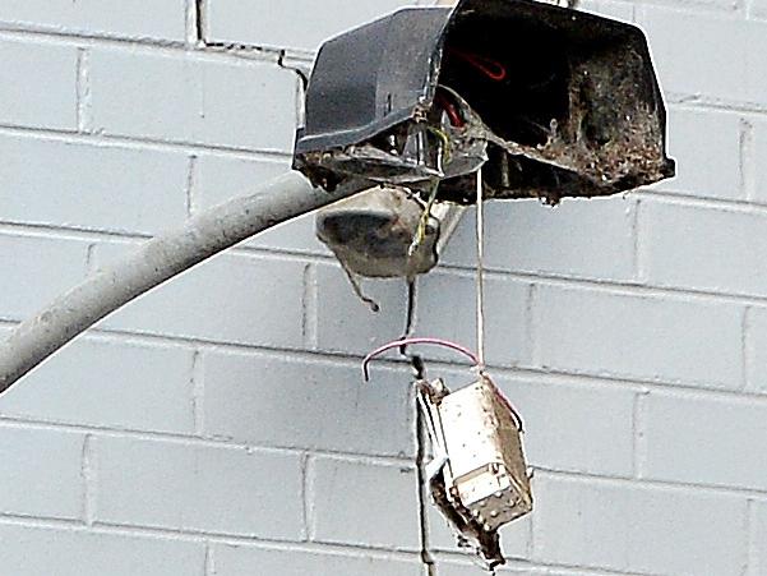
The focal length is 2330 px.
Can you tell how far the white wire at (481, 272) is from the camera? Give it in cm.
321 cm

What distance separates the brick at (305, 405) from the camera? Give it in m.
3.79 m

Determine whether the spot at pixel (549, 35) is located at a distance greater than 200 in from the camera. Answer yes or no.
No

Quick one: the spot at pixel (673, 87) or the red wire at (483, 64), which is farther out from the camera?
The spot at pixel (673, 87)

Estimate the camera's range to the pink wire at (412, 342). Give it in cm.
310 cm

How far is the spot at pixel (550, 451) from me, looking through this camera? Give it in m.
3.83 m

